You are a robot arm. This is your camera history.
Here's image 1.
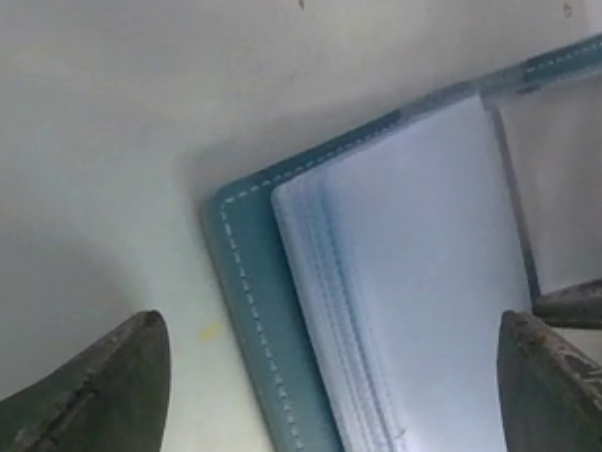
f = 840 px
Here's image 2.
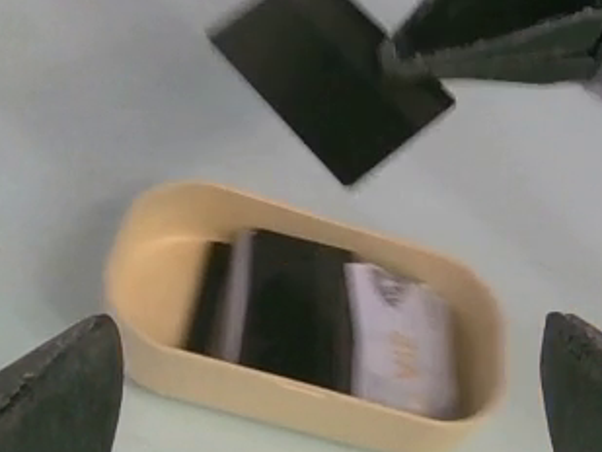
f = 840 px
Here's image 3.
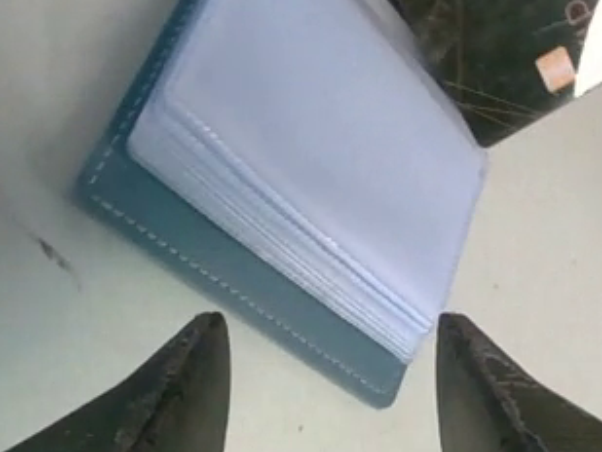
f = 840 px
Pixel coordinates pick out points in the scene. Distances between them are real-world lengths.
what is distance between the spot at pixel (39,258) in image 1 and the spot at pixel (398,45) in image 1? 9.9 centimeters
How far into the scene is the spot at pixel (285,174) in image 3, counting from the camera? 18.2 centimeters
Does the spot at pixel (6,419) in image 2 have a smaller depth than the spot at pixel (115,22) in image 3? yes
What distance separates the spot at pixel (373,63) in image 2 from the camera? 31.1 centimeters
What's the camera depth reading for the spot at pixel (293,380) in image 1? 17.0 centimeters
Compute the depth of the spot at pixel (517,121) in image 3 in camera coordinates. 22.2 centimeters
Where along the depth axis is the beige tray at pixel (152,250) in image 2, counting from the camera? 41.6 centimeters
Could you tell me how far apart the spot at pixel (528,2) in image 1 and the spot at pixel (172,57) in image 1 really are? 11.9 centimeters
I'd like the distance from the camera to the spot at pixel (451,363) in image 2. 41.5 centimeters
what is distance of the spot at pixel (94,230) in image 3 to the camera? 16.5 centimeters
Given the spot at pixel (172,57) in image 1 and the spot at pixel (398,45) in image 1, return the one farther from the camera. the spot at pixel (398,45) in image 1
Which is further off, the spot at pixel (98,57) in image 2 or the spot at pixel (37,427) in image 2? the spot at pixel (98,57) in image 2
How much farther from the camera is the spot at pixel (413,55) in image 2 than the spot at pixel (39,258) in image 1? 16.3 centimeters
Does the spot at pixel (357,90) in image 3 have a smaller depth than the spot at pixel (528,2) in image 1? yes
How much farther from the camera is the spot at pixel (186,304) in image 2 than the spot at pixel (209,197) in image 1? 24.5 centimeters
